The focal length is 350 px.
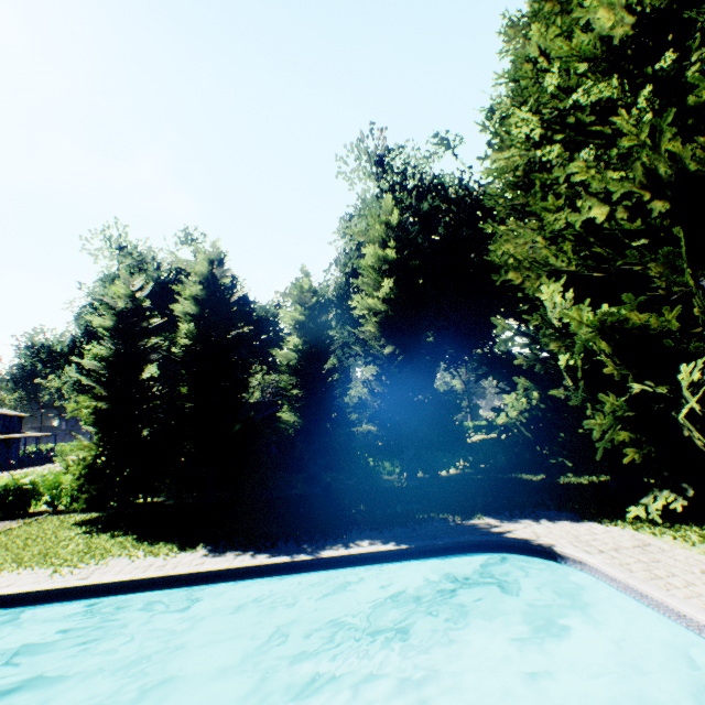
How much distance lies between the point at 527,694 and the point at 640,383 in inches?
324

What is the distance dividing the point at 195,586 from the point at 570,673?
924cm

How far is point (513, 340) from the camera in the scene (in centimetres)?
1416

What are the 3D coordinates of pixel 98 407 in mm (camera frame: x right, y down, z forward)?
(-12673, 2722, 17594)

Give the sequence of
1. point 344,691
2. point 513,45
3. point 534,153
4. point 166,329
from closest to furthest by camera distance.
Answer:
1. point 344,691
2. point 534,153
3. point 513,45
4. point 166,329

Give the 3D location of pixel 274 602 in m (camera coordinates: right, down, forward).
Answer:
(-2.14, 6.87, 9.70)

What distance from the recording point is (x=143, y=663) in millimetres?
9117

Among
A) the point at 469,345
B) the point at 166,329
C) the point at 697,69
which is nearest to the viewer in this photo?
the point at 697,69

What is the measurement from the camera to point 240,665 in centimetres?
934

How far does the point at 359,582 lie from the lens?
1002 cm

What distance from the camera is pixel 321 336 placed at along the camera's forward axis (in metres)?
19.3

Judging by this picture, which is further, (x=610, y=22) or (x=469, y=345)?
(x=469, y=345)

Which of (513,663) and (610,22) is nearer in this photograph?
(513,663)

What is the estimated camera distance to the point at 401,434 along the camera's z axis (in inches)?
683

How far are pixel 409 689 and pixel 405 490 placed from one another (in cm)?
1009

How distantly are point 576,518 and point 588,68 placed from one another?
15769 mm

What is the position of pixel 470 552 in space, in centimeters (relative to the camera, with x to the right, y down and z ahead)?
(352, 595, 1048)

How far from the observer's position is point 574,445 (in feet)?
44.3

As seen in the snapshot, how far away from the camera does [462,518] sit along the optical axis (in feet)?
41.2

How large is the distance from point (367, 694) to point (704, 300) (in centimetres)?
1294

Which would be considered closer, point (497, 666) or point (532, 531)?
point (497, 666)

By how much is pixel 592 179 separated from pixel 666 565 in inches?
424

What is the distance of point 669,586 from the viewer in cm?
724
